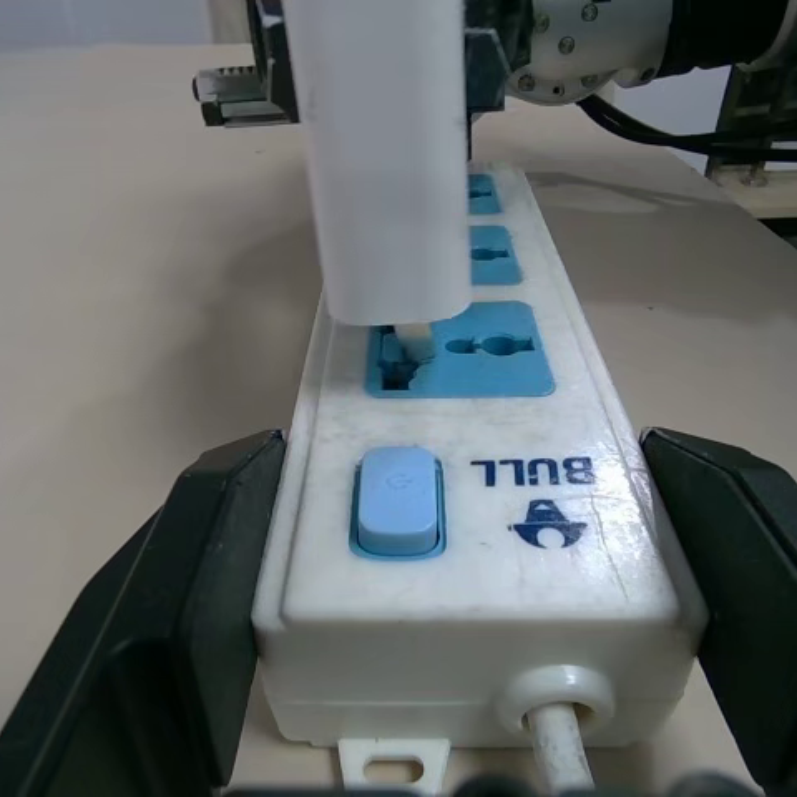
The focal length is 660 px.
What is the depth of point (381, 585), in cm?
7.5
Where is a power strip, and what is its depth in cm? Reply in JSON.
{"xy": [555, 596], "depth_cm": 7.5}
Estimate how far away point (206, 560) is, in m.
0.07
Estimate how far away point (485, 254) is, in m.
0.16
